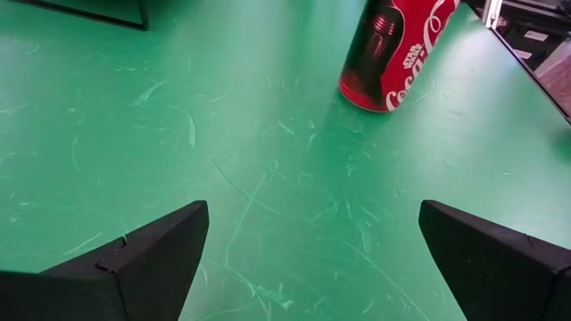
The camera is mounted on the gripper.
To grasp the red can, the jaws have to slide right.
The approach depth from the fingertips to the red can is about 15.5 cm.
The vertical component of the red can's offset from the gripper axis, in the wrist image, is 5.9 cm up.
